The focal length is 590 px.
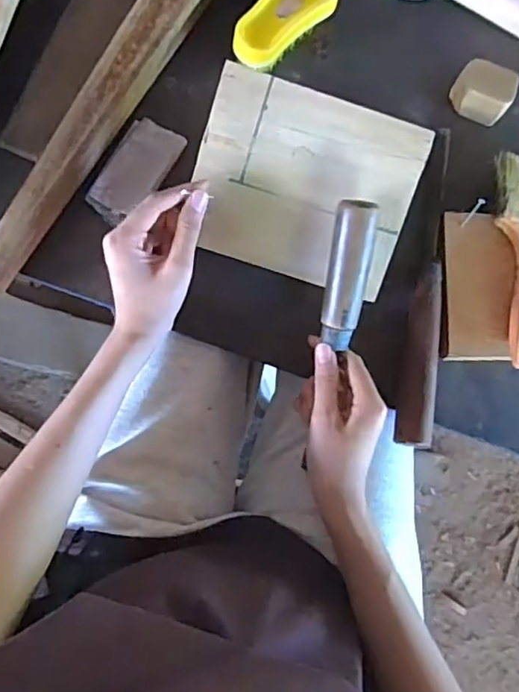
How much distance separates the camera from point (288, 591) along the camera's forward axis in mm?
436

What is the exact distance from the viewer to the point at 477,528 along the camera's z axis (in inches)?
51.66

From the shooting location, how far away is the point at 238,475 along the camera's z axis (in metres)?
0.592

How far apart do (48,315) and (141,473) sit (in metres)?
0.784

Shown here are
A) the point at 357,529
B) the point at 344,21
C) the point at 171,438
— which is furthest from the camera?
the point at 344,21

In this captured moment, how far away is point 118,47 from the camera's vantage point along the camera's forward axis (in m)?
0.488

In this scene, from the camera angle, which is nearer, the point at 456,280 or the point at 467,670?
the point at 456,280

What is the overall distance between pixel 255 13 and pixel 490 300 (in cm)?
32.8

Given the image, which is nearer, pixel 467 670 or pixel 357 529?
pixel 357 529

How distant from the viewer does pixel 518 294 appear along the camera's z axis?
1.728ft

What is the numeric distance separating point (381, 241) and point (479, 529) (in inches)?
40.19

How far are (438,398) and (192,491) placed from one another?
0.226 metres

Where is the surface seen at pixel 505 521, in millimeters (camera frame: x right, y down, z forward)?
(535, 381, 1320)

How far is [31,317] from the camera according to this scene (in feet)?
3.857

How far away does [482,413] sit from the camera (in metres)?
0.540

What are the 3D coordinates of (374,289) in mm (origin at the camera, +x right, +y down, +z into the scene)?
(99, -49, 510)

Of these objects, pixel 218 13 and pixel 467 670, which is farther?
pixel 467 670

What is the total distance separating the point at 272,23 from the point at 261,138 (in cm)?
13.9

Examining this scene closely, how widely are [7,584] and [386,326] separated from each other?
358 millimetres

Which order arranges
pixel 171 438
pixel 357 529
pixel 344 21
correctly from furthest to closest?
pixel 344 21 > pixel 171 438 > pixel 357 529

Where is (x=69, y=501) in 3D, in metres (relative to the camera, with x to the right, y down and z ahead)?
(-0.135, 0.110, 0.422)

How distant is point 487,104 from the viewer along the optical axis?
1.813 feet

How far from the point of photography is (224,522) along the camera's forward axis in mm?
492
